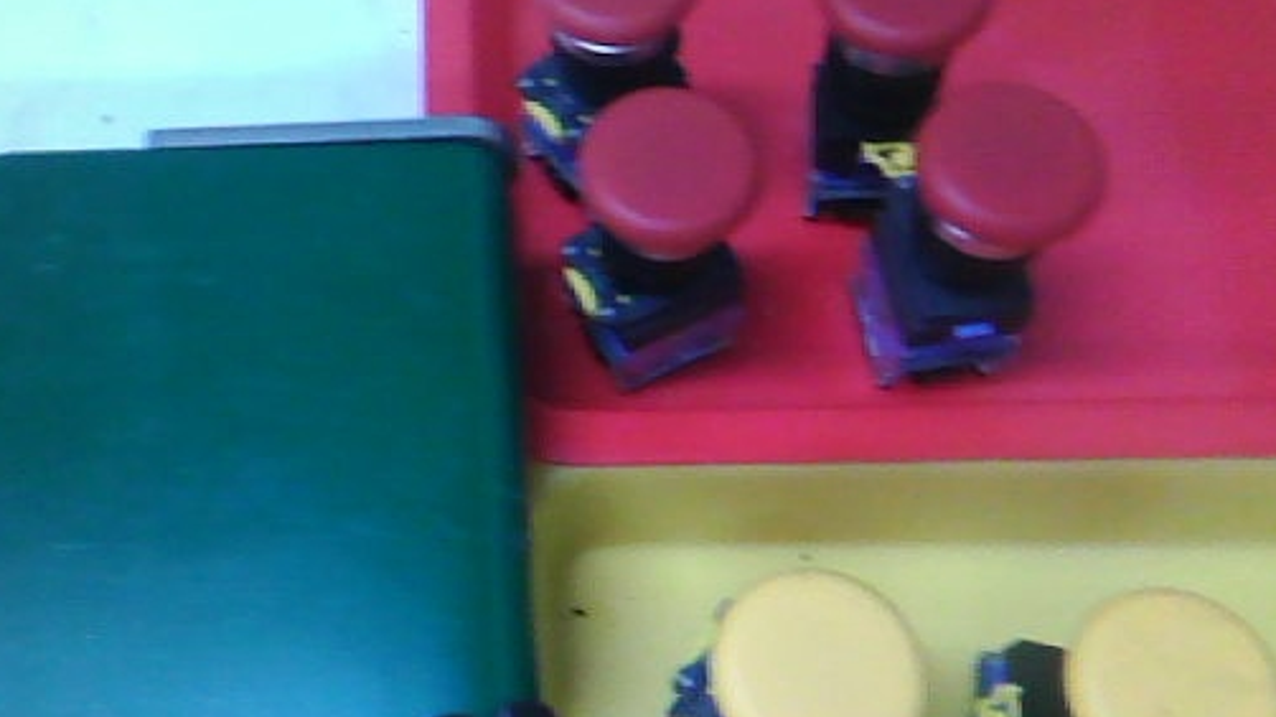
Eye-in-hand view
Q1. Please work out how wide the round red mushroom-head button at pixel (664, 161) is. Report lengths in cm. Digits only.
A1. 3.7

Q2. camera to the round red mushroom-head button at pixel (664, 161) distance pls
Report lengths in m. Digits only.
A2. 0.261

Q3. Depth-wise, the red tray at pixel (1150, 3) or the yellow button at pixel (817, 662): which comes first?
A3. yellow button

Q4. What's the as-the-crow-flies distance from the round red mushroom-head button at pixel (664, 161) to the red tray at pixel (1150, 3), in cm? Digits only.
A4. 19.6

